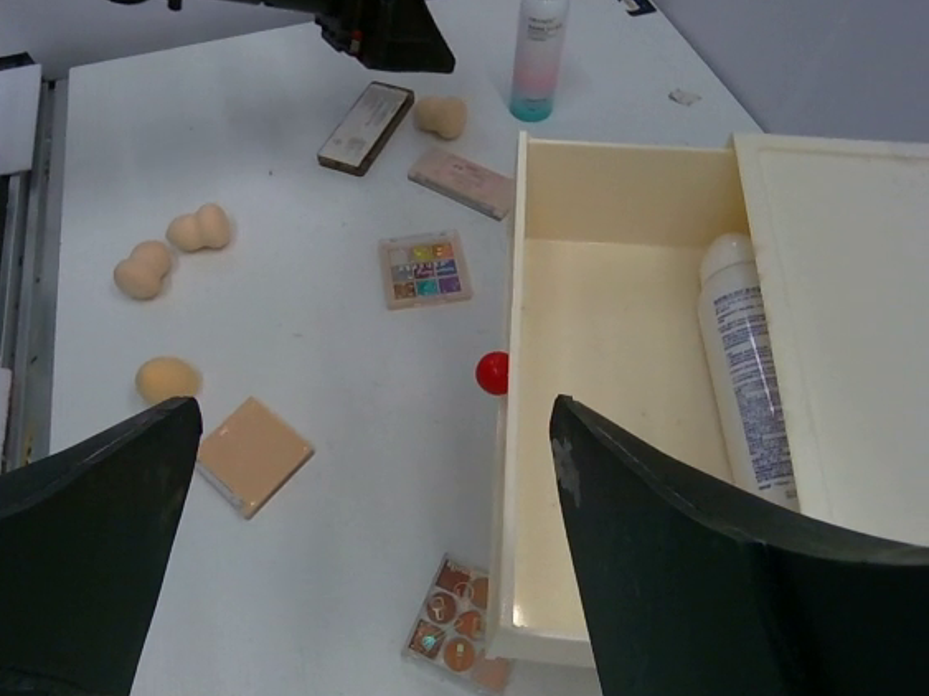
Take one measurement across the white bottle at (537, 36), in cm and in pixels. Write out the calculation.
Actual size ~ 4.1 cm
Edges: (519, 34), (563, 40)
Apparent size = sqrt((563 - 519)**2 + (40 - 34)**2) = 44 px
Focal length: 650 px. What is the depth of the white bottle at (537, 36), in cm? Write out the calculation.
Depth = focal length * actual size / apparent size = 650 * 4.1 / 44 = 60.6 cm
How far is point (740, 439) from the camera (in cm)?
25.9
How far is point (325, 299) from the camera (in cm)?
55.7
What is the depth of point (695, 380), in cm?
30.6
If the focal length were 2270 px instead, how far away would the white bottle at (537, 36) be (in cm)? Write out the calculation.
Depth = focal length * actual size / apparent size = 2270 * 4.1 / 44 = 211.5 cm
